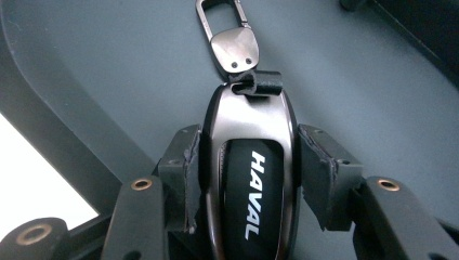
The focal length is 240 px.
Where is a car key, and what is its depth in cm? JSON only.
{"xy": [246, 163], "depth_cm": 8.6}
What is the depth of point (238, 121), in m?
0.084
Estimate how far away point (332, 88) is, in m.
0.114
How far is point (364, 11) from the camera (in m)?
0.117
